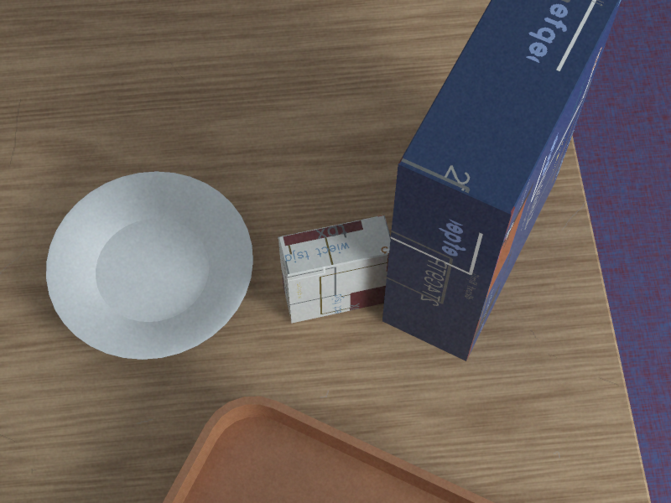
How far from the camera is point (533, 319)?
2.560 feet

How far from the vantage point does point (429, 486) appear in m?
0.71

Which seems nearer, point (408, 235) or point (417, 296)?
point (408, 235)

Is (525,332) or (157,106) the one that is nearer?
(525,332)

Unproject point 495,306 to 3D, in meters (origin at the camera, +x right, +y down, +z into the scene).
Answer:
(0.110, 0.038, 0.784)

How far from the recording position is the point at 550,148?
626mm

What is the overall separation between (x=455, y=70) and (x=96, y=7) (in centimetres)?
39.2

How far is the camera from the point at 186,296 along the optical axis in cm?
78.3

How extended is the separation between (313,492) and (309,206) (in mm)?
207

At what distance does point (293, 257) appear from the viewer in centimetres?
71.1

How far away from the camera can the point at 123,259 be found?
0.80 m

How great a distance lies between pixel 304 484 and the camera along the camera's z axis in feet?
2.39

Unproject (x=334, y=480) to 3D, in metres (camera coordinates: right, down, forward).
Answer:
(-0.001, 0.147, 0.730)

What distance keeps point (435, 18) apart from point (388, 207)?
17.0 centimetres

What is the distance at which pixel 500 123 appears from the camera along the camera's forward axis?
0.59 meters

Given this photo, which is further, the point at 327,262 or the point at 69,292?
the point at 69,292

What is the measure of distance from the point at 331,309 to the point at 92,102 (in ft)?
0.81
